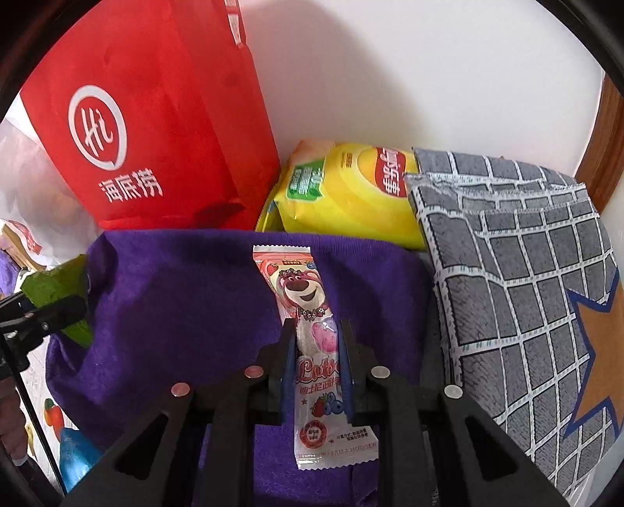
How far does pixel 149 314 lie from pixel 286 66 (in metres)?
0.270

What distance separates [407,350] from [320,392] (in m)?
0.057

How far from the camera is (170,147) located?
4.82 inches

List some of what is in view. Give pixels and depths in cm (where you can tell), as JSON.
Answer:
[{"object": "grey checked cloth", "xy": [527, 273]}, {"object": "pink bear-print snack bar", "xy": [308, 312], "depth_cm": 11.6}, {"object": "yellow chip bag", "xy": [351, 195], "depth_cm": 18.4}]

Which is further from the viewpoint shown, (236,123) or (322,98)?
(322,98)

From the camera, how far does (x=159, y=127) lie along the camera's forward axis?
10.8 centimetres

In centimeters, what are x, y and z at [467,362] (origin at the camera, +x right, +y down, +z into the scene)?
(7.5, 4.8, 9.5)

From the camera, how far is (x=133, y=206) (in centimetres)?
17.5

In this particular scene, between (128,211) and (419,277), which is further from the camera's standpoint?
(128,211)

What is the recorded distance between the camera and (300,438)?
0.084 m

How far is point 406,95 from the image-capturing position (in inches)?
7.31

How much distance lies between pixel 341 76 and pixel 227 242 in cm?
19.0

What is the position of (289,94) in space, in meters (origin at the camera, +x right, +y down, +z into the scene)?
(-0.028, -0.171, 0.197)

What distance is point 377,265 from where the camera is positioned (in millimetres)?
157

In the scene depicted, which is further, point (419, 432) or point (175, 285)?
point (175, 285)

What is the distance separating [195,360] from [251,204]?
130 mm

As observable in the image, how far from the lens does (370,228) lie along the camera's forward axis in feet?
0.583

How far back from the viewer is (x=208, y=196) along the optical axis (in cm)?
16.0
